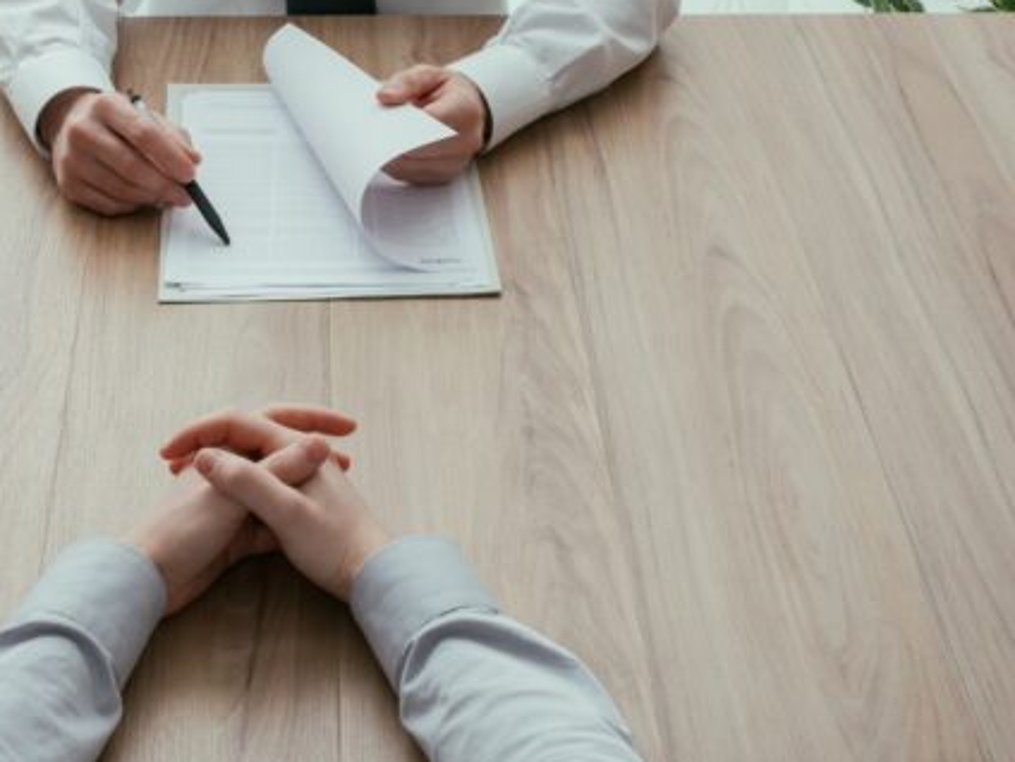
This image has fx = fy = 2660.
1. What's the camera's distance to the shirt cuff near (101, 597) in feet?
approx. 4.6 ft
2. Tell me the distance between the camera and the white paper document near (317, 192). (in feet)
approx. 5.6 ft
3. What's the z-distance of the gray sleeve cuff near (412, 595) from the camera in feet?
approx. 4.6 ft
4. Report the depth value at the curled paper page near (355, 137). (in feet)
approx. 5.6 ft
5. Straight-line distance, the white paper document near (317, 192) to the shirt cuff near (101, 597) in feet?
approx. 1.3 ft
6. The black pen near (190, 185) — depth in feet?
approx. 5.5 ft
